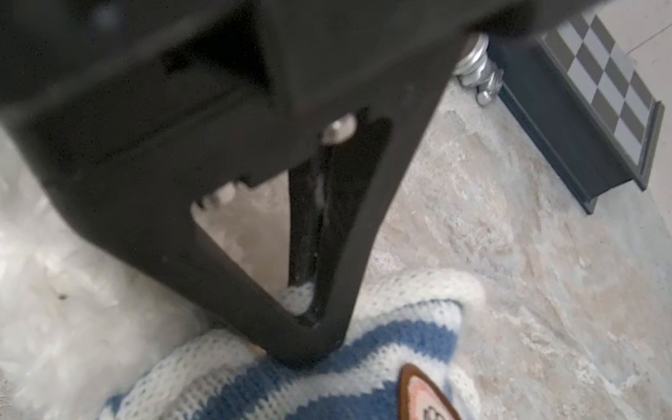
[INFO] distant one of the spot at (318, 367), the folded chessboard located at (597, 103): folded chessboard located at (597, 103)
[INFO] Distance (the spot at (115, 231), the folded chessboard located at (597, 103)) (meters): 0.417
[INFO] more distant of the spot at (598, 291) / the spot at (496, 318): spot at (598, 291)
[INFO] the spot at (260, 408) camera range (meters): 0.092
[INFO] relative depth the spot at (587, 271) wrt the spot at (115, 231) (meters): 0.334
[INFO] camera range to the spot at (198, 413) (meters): 0.090
